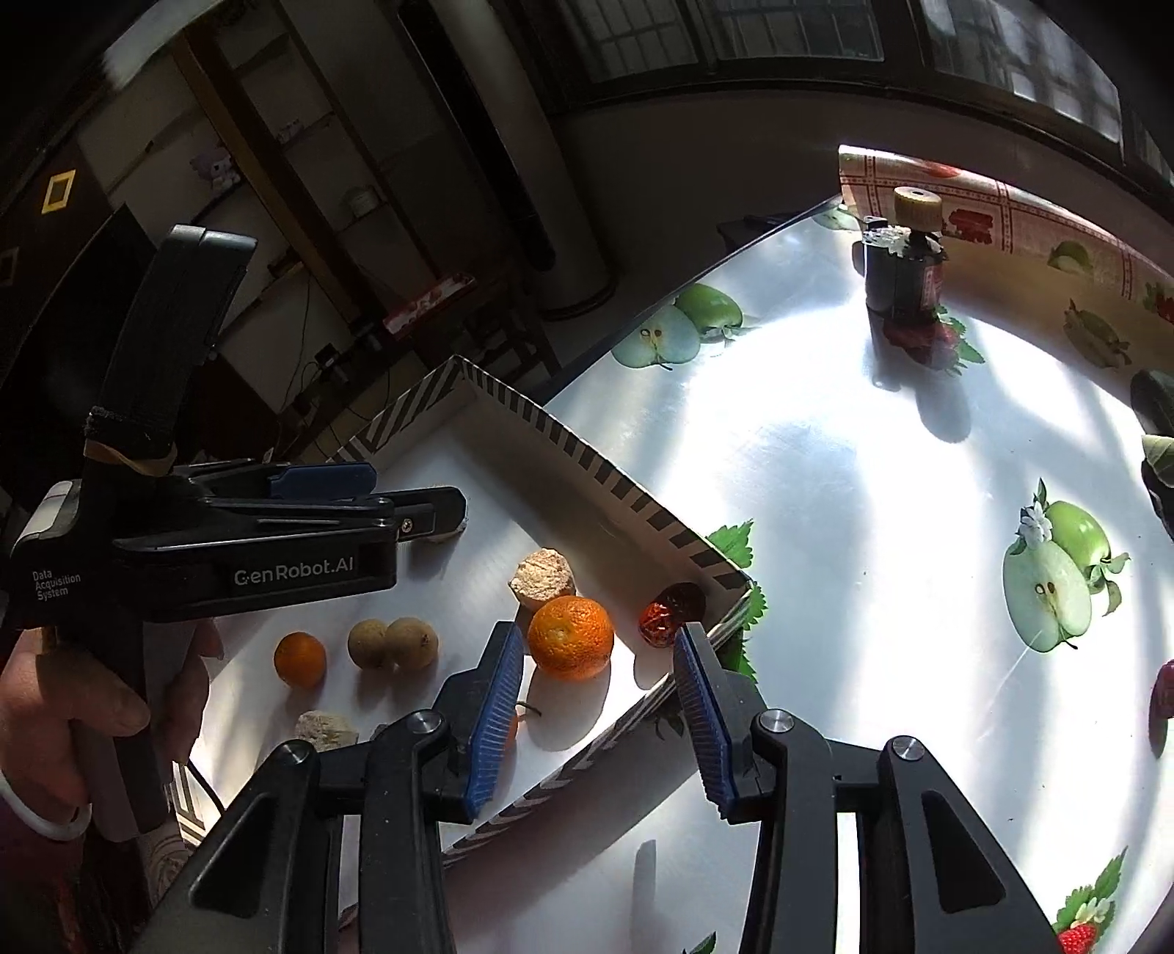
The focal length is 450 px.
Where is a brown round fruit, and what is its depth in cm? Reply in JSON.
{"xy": [413, 643], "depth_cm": 18.5}
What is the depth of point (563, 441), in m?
0.209
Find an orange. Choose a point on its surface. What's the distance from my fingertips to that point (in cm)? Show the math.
Where the fingertips would meet: at (594, 646), depth ~ 12.9 cm
Orange: at (572, 634), depth ~ 16.0 cm
Ahead = object depth - fingertip depth = 16.0 - 12.9 = 3.1 cm
Right of the fingertips ~ -0.8 cm
Down from the fingertips ~ 0.4 cm
Distance = sqrt(ahead**2 + right**2 + down**2) = sqrt(3.1**2 + (-0.8)**2 + 0.4**2) = 3.2 cm
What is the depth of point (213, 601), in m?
0.076
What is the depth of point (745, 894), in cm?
11.3
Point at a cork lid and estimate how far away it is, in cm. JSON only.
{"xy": [915, 207], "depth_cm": 16.9}
